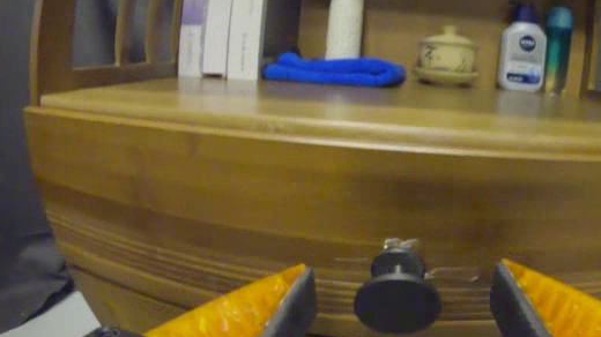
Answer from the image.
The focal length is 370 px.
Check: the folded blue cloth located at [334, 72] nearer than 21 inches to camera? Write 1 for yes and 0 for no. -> 1
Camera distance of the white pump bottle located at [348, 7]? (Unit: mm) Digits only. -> 443
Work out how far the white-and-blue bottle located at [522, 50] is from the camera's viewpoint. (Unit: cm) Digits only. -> 39.8
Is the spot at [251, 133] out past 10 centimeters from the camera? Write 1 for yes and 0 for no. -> 1
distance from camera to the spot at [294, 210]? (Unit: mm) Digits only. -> 196
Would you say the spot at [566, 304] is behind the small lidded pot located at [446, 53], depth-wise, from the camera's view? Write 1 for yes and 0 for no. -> 0
